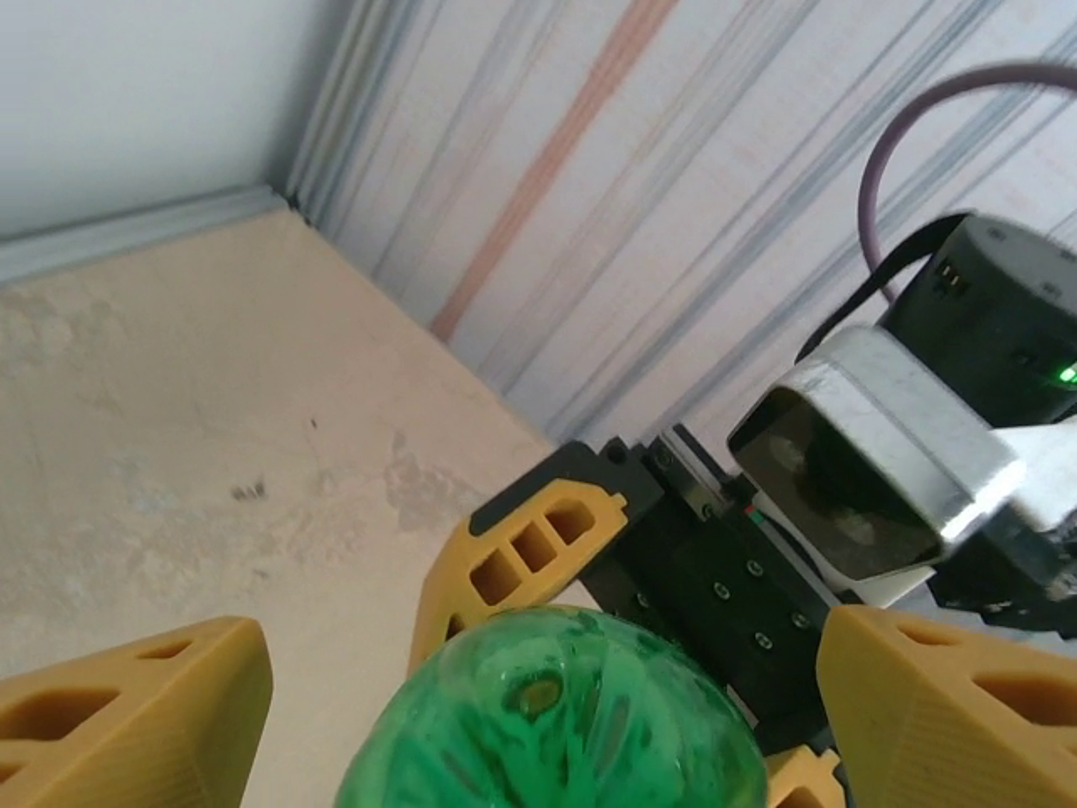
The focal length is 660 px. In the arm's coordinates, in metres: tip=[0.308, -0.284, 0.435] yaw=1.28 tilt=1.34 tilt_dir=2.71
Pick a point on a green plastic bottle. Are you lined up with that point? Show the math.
Green plastic bottle: pixel (551, 707)
Where the gripper would land if lowered vertically: (537, 639)
Offset right in the picture ~ 0.001 m
Offset up in the picture ~ -0.010 m
Picture right, in the arm's axes = (cos(yaw), sin(yaw)) = (cos(1.28), sin(1.28)) = (0.287, 0.958)
Picture up, in the arm's axes = (-sin(yaw), cos(yaw)) = (-0.958, 0.287)
Move = offset right * picture right + offset up * picture up = 0.001 * (0.287, 0.958) + (-0.010) * (-0.958, 0.287) = (0.010, -0.002) m
New position = tip + move = (0.308, -0.284) + (0.010, -0.002) = (0.318, -0.286) m
Distance to move = sqrt(0.010**2 + (-0.002)**2) = 0.010 m
Lined up (within 0.02 m)? 0.010 < 0.02, so yes
